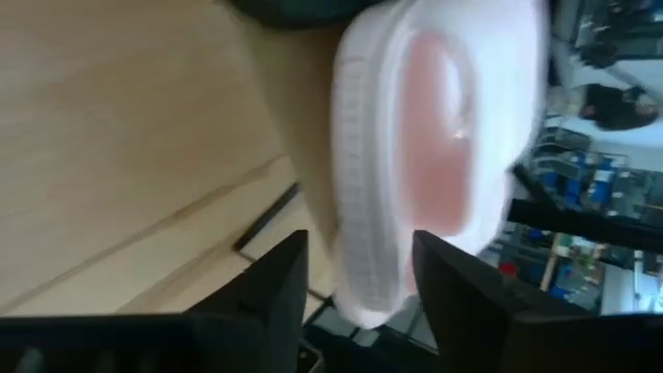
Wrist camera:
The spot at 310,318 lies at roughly 45 centimeters from the camera.
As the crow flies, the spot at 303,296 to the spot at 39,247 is 20 centimeters.
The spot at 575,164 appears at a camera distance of 427 centimeters.
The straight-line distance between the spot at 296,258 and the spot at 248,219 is 26 centimeters.
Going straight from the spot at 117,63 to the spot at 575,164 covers 520 centimeters.
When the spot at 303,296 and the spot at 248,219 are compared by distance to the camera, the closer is the spot at 303,296.
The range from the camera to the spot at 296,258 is 8 centimeters.
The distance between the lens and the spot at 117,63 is 21 centimeters.
